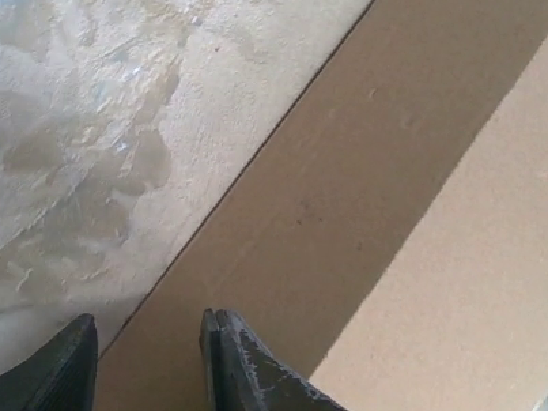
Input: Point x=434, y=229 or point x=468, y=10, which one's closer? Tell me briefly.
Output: Point x=434, y=229, I think.
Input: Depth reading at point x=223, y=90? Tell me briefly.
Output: 6.7 inches.
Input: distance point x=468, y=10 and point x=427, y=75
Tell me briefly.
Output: I get 1.0 inches.
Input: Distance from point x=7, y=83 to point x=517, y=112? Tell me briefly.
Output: They're about 5.2 inches apart.
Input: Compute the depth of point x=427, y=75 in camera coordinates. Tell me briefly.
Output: 6.9 inches or so.
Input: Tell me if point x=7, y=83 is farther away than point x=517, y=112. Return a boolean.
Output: False
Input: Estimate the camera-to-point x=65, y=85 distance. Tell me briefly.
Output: Roughly 5.3 inches from the viewpoint.
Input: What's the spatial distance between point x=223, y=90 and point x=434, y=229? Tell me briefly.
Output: Straight line: 2.7 inches.
